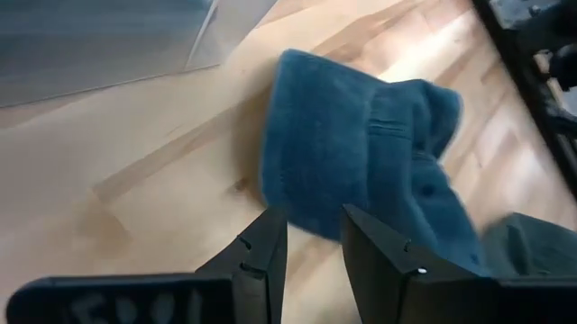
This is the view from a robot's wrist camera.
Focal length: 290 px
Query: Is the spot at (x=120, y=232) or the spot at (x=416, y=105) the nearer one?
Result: That would be the spot at (x=120, y=232).
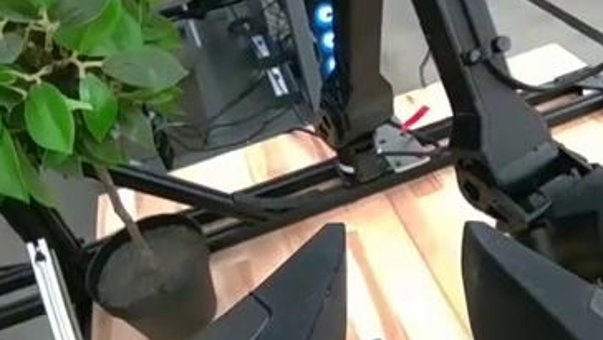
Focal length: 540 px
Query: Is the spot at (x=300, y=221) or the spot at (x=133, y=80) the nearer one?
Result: That would be the spot at (x=133, y=80).
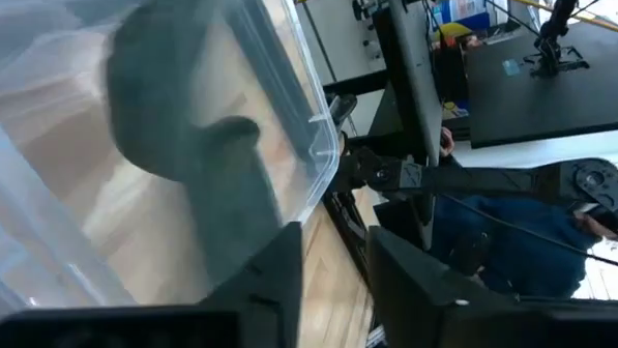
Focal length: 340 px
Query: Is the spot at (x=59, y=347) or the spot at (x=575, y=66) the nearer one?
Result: That would be the spot at (x=59, y=347).
